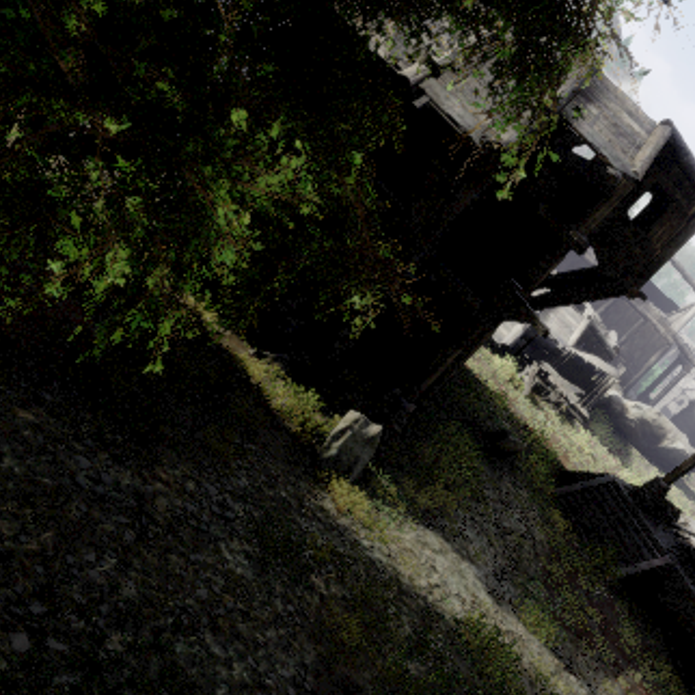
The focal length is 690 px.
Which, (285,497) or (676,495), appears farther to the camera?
(676,495)

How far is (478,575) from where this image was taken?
50.9 feet

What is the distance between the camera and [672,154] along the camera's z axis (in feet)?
61.1

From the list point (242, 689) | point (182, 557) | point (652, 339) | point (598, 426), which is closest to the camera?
point (242, 689)

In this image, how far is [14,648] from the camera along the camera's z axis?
6432mm

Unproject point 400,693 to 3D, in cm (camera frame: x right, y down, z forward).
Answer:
(80, 517, 952)

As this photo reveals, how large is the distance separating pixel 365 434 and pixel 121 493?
6.45 metres

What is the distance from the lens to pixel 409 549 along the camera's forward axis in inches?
552

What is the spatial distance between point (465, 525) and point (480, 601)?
121 inches

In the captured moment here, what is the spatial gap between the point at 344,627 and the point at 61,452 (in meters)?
4.98

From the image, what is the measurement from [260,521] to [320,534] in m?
1.46

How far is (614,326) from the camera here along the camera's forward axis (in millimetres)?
48078

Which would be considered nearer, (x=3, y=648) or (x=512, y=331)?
(x=3, y=648)

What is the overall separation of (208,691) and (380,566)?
5538 millimetres

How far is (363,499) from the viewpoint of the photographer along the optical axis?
13.9 metres

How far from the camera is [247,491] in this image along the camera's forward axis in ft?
38.4

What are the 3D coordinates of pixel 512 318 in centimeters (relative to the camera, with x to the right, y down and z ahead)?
(352, -46, 1515)

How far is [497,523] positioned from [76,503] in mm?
13183

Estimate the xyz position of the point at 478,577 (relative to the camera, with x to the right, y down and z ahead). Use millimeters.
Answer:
(3052, 5425, 15426)

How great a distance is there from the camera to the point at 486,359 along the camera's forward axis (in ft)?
103

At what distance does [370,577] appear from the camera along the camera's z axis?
39.1 feet

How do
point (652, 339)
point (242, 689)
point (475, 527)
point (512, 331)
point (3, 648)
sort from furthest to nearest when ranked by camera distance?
point (652, 339) → point (512, 331) → point (475, 527) → point (242, 689) → point (3, 648)

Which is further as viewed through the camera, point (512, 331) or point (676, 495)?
point (676, 495)
